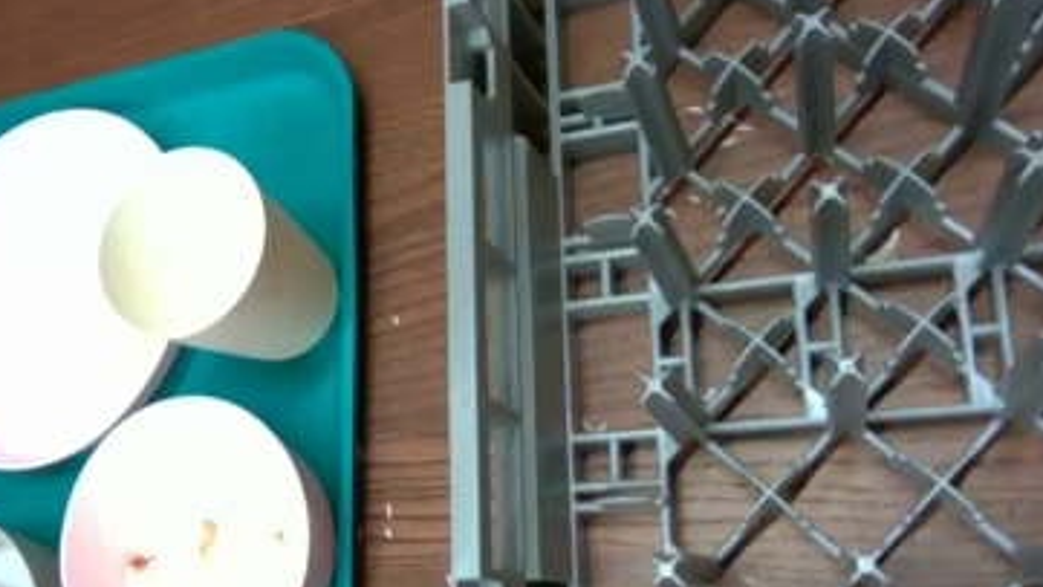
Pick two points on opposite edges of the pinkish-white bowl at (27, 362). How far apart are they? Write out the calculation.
Actual span ≈ 18.2 cm
Opposite edges: (24, 122), (44, 462)
Span in the image = √((44 − 24)² + (462 − 122)²) = 341 px
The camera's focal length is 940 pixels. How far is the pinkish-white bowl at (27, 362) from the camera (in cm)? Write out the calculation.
Depth = focal length × actual span / span in the image = 940 × 18.2 / 341 = 50.2 cm
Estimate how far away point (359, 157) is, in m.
0.434
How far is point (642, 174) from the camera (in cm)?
36.8
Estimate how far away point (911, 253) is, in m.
0.333
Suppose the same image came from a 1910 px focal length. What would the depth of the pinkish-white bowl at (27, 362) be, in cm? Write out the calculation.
Depth = focal length × actual span / span in the image = 1910 × 18.2 / 341 = 101.9 cm
